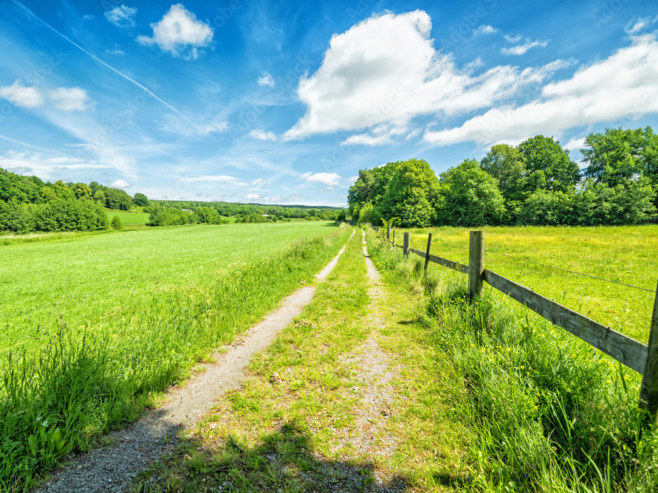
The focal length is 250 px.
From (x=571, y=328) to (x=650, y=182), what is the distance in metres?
66.2

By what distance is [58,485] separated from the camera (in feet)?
7.12

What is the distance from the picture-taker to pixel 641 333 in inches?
223

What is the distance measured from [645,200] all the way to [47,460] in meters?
64.3

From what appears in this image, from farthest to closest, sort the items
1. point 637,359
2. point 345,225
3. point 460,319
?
point 345,225
point 460,319
point 637,359

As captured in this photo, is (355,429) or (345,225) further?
(345,225)

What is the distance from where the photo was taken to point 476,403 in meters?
3.24

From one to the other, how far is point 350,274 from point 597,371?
9.46 meters

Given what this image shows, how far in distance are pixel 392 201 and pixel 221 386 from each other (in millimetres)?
53568

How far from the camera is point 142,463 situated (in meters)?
2.50

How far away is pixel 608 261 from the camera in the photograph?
44.0 feet

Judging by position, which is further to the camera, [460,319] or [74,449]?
[460,319]

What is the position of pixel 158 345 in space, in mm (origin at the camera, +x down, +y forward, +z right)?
(1763, 4319, -3063)

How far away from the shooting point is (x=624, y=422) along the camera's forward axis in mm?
2291

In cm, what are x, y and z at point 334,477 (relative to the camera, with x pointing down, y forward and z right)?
(221, 244, 3)

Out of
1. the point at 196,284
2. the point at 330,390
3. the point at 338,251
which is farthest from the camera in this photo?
the point at 338,251

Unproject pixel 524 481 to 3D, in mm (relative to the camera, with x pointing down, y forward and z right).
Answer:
(1947, 2210, 1599)

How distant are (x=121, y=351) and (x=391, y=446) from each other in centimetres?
425

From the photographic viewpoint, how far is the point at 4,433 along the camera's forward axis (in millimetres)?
2321

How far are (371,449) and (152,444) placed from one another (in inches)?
96.2

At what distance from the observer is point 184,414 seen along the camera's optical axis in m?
3.29

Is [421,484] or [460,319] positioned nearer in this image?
[421,484]

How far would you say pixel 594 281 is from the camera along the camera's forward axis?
10.2 meters
